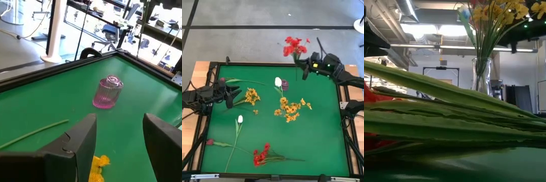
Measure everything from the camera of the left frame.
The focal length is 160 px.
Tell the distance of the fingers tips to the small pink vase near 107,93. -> The distance separating the small pink vase near 107,93 from the fingertips is 0.290 meters.
